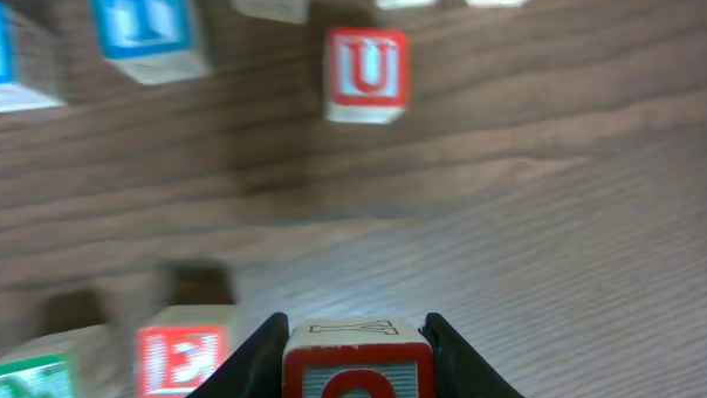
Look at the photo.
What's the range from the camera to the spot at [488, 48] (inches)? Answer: 7.3
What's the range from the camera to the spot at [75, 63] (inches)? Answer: 6.4
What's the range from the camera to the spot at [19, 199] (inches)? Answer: 6.2
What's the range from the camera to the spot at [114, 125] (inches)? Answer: 6.4
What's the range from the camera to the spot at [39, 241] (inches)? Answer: 6.3
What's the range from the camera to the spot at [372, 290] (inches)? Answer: 7.0
